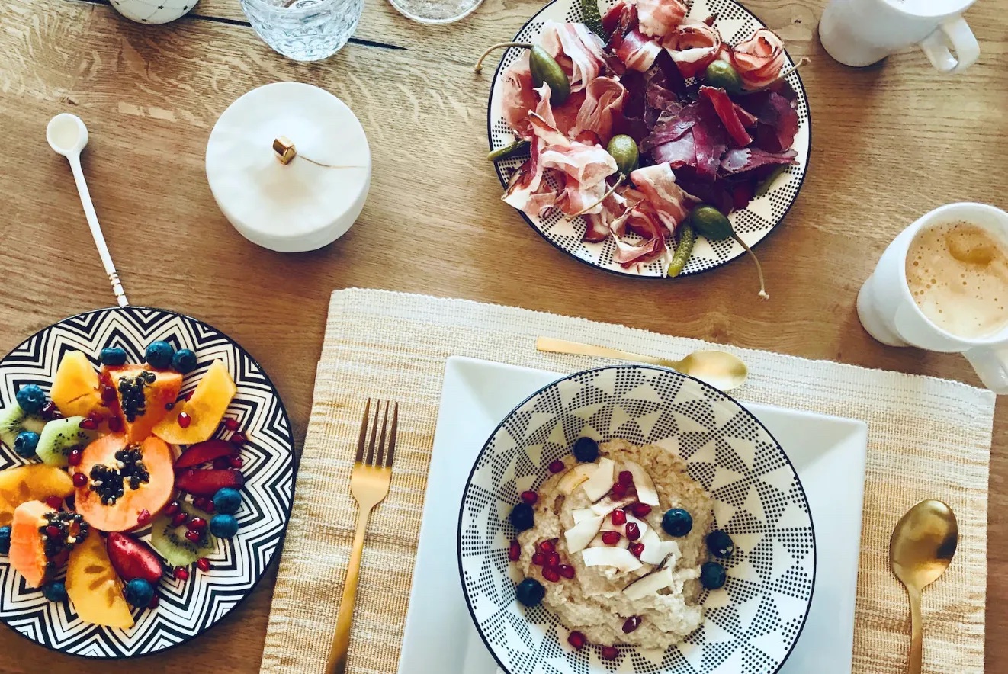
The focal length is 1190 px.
- If you measured the strawberry slice at 207,480 with a tape, what would you get along its longest side (m)? Format: JSON
- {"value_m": 0.04}
- Any idea how wide the papaya slice at 124,482 is (m)? Format: JSON
- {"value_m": 0.06}
- Quick question, how long is the white stirring spoon at 72,147 (m)? Format: JSON
- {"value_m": 0.13}
- What's the z-distance of the gold spoon at 691,364 from the camera (m)? Format: JSON
- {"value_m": 0.75}
- Which of the two, the white ceramic dish at 507,390 or the gold spoon at 691,364, is bigger when measured along its longest axis? Format: JSON
- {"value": "white ceramic dish"}
- What's the distance to the white ceramic dish at 507,390 from the camera position (m)? Format: JSON
- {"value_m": 0.72}
